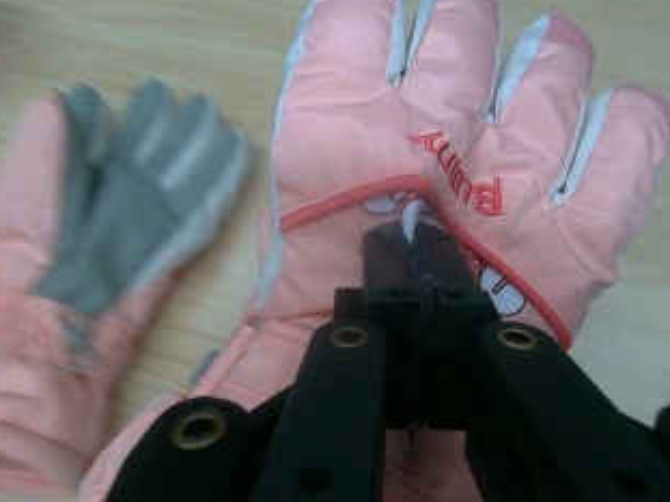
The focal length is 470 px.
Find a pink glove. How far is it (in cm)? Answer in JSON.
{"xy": [408, 128], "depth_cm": 11.9}
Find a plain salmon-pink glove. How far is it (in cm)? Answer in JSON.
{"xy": [110, 203], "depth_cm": 22.4}
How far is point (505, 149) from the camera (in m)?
0.131
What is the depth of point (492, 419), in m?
0.070
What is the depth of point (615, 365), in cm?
20.7
